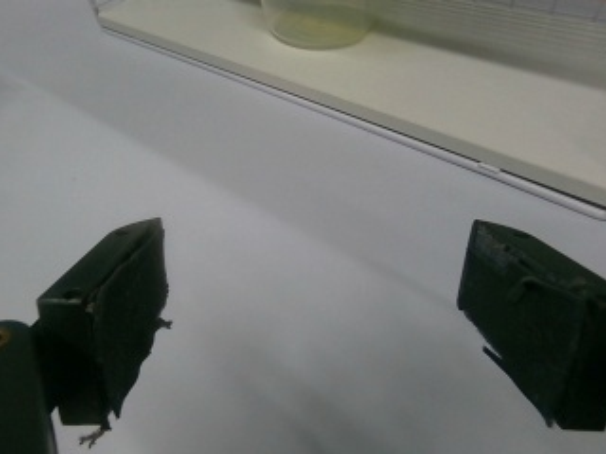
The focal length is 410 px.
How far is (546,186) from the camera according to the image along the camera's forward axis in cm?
20.4

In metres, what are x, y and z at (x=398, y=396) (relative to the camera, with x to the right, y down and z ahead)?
(0.033, 0.060, 0.147)

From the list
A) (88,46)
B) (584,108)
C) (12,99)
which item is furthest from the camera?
(88,46)

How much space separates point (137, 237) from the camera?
0.271ft

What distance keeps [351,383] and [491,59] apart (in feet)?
0.70

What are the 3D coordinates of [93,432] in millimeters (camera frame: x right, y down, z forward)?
(-74, 73, 139)

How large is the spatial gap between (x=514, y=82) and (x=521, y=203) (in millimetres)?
81

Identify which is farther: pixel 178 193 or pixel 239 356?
pixel 178 193

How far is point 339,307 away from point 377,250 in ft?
0.11

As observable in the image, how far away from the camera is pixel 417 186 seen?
0.21m

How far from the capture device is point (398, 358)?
0.16m

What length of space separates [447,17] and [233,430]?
0.963 ft

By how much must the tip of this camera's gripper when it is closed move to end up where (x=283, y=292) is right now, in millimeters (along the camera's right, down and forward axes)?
(-9, 19, 63)

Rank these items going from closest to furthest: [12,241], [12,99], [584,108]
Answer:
[12,241]
[584,108]
[12,99]

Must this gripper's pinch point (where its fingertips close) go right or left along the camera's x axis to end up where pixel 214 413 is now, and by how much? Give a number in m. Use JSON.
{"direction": "left", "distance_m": 0.032}

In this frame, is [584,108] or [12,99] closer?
[584,108]

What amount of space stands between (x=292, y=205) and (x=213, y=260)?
1.92 inches

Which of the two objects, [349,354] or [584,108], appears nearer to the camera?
[349,354]

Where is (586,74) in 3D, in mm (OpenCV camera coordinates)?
(158, -85, 242)

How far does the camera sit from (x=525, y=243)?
0.09 metres

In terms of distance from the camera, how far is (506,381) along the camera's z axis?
0.15 meters

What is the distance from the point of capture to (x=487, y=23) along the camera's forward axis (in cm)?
28.5

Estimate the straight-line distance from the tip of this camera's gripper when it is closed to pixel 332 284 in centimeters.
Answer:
6.7

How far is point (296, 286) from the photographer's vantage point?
0.581 feet

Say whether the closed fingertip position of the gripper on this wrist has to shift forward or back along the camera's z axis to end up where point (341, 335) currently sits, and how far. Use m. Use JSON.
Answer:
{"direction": "forward", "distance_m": 0.050}

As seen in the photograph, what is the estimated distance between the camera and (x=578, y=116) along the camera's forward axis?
8.61 inches

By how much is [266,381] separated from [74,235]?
12.4 cm
